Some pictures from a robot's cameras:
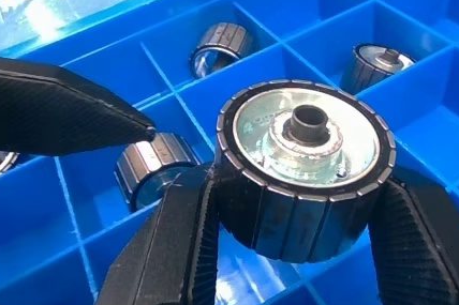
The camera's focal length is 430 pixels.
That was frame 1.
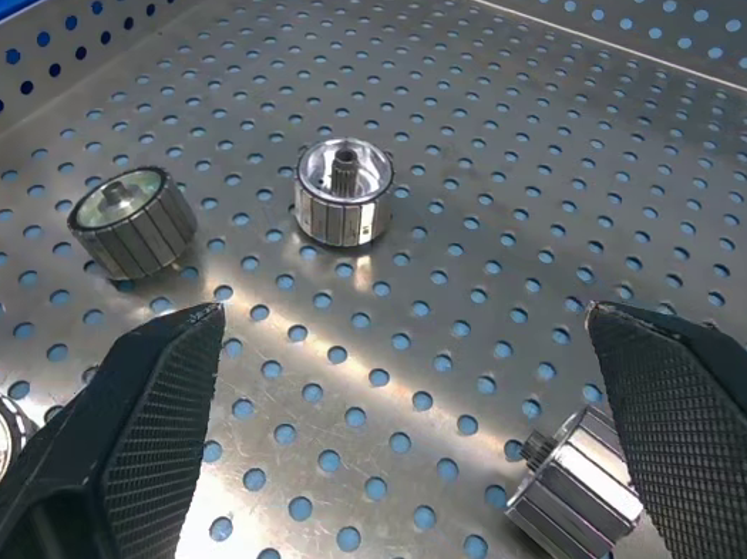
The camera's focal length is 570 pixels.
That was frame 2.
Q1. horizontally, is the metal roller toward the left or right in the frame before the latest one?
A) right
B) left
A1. A

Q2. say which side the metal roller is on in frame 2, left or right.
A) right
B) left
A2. B

